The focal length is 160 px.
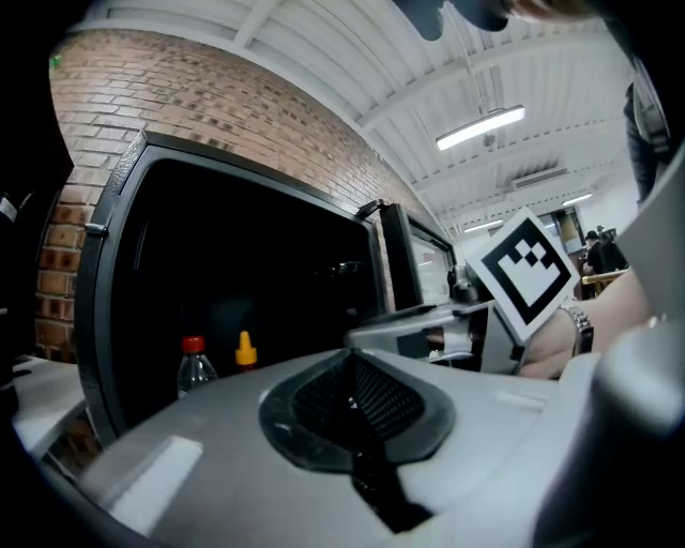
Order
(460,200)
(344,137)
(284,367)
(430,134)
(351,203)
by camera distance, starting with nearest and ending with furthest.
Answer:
1. (284,367)
2. (351,203)
3. (344,137)
4. (430,134)
5. (460,200)

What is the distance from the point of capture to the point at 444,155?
6.697ft

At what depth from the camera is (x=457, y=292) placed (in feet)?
0.395

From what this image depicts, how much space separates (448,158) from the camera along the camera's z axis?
209.4cm

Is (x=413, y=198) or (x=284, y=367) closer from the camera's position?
(x=284, y=367)

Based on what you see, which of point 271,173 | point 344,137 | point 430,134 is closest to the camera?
point 271,173

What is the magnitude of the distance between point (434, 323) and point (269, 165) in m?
0.782

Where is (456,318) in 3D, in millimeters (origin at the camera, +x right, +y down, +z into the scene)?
(79, 34, 101)

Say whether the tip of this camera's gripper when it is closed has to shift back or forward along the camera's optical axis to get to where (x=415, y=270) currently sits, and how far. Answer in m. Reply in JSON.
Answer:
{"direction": "forward", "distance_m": 0.141}

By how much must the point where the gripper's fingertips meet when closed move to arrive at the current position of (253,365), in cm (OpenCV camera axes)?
(-14.3, 8.5, 8.8)

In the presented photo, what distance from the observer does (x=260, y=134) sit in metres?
0.562

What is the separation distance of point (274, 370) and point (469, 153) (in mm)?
3389

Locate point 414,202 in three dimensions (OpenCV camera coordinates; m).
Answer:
(1.017, -1.012, 2.213)

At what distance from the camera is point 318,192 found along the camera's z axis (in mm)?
221

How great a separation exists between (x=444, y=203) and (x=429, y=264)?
3.895 m

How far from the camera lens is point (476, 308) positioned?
0.090 metres

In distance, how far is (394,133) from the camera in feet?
5.605

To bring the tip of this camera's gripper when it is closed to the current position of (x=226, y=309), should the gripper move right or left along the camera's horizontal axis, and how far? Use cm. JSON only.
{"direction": "left", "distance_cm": 31.1}

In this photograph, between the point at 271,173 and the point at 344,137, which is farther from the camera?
the point at 344,137

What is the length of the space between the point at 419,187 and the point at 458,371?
3335 mm

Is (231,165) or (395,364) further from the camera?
(231,165)

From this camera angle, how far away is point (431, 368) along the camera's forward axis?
2.72 inches

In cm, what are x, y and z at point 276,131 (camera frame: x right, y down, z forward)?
(-34.9, -70.2, 63.0)

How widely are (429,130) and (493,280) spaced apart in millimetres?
2629

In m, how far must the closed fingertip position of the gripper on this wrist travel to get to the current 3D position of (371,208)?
0.256

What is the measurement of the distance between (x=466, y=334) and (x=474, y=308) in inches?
0.95

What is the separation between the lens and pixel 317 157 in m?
0.818
